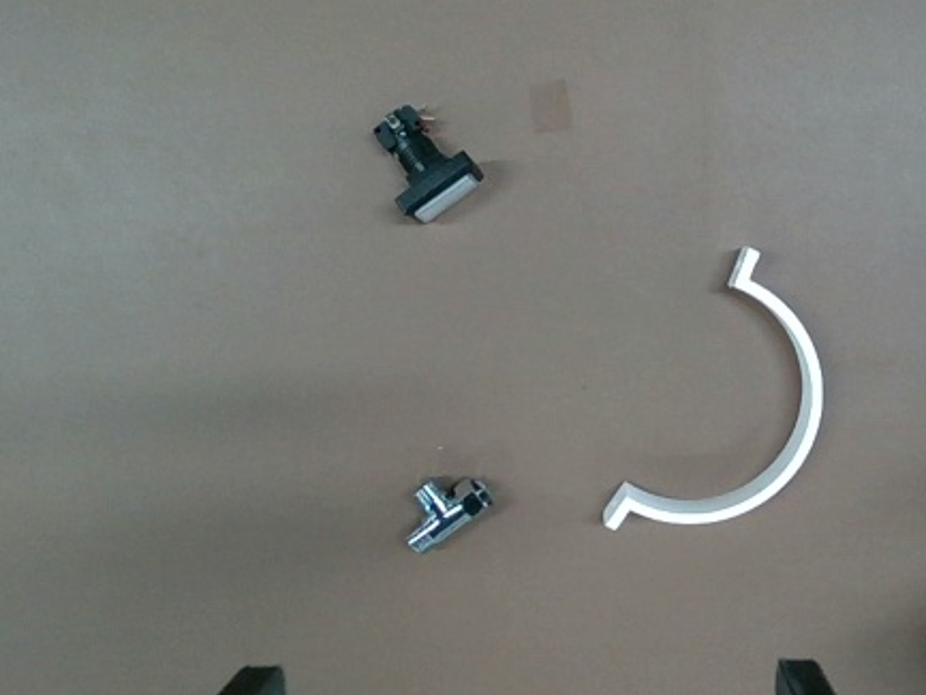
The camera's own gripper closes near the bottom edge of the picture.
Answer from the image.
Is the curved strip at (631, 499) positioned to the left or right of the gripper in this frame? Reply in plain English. Relative to my fingers, the curved strip at (631, 499) is on my right.
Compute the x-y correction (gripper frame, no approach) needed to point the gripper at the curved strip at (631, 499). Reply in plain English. To center the curved strip at (631, 499) on the tool axis, the gripper moves 0.04 m to the right and 0.05 m down.
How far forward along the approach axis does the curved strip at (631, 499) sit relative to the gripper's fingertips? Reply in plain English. Measured along the approach axis, the fingertips are short of the curved strip at (631, 499) by 0.36 m.
